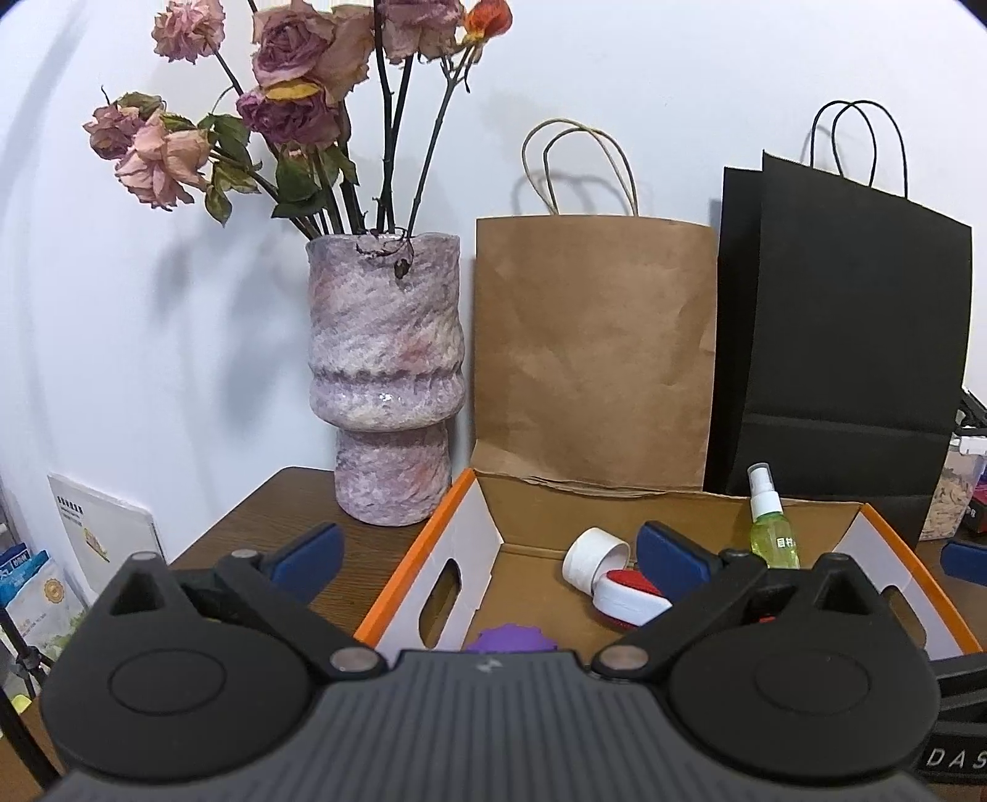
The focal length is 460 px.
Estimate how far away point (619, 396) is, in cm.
35.8
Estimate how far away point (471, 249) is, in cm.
40.7
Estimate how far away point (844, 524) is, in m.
0.285
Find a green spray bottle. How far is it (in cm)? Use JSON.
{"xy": [772, 538], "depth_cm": 25.9}
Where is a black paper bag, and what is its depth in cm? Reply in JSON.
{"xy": [844, 296], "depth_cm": 27.1}
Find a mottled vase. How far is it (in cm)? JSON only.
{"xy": [388, 349], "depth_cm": 32.3}
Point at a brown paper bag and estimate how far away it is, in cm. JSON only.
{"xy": [594, 316], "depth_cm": 35.5}
